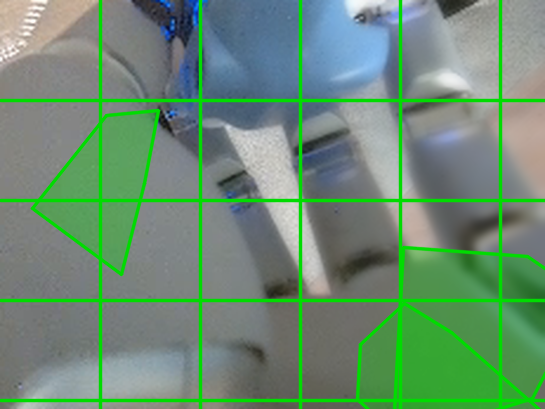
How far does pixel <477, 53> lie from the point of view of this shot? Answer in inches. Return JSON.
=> {"result_in": 25.2}
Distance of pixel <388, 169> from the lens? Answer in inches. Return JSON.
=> {"result_in": 24.7}
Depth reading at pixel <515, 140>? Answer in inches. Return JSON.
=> {"result_in": 24.7}
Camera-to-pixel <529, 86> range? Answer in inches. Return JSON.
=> {"result_in": 25.0}
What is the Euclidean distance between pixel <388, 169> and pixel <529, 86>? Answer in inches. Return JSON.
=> {"result_in": 6.4}
